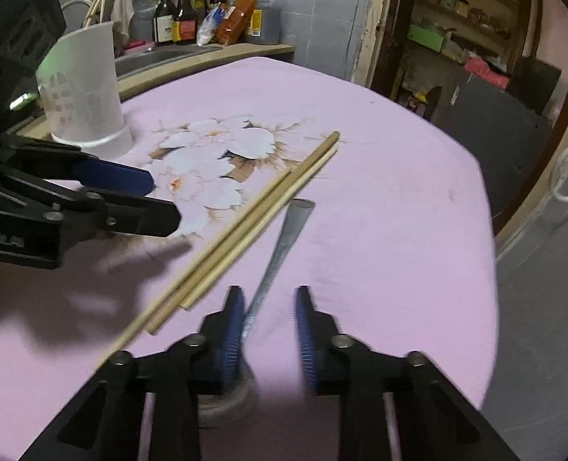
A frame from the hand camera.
distance to the spot at pixel column 369, row 203 minus distance to the spot at pixel column 248, row 345 (metres): 0.07
estimated depth of the spot at pixel column 376, row 317 (metres): 0.12
the spot at pixel column 370, row 399 z-depth (metres): 0.05
